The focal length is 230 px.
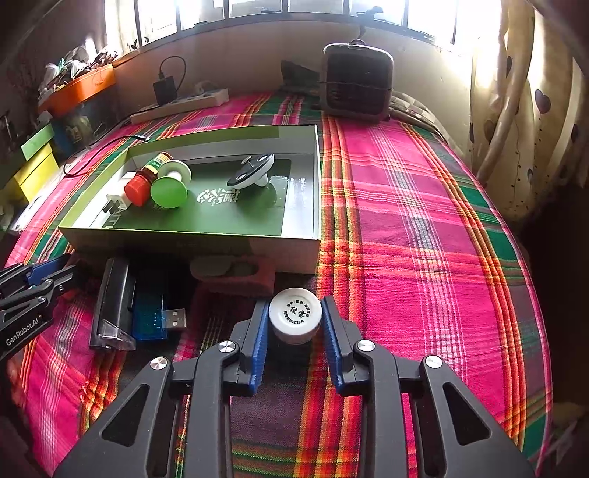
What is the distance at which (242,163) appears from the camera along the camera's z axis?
0.223m

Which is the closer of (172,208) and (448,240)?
(448,240)

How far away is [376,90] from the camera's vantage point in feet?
0.896

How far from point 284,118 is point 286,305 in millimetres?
302

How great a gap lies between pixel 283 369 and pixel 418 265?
0.115m

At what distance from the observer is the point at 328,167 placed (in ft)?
0.727

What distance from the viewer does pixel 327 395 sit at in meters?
0.097

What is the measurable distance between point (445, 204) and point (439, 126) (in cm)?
29.2

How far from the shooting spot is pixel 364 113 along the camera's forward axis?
0.309 m

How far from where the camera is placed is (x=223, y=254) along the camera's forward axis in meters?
0.128

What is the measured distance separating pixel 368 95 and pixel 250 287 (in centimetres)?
33.6

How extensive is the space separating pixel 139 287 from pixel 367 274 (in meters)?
0.148

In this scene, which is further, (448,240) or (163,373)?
(448,240)

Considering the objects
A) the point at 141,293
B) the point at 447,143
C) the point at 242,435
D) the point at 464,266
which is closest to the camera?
the point at 242,435

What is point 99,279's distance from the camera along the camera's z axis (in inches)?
5.40

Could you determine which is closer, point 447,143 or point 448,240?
point 448,240

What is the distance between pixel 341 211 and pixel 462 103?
56.0cm

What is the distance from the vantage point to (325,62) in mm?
261

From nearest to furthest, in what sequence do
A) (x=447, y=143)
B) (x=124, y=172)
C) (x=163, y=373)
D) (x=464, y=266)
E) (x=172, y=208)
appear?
(x=163, y=373) < (x=464, y=266) < (x=172, y=208) < (x=124, y=172) < (x=447, y=143)

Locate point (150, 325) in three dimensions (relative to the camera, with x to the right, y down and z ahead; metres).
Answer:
(-0.082, 0.045, 0.107)

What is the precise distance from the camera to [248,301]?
13.2 cm

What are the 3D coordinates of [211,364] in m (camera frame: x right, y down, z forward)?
(-0.029, 0.041, 0.068)

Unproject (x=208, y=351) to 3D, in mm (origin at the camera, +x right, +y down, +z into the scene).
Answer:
(-32, 39, 74)
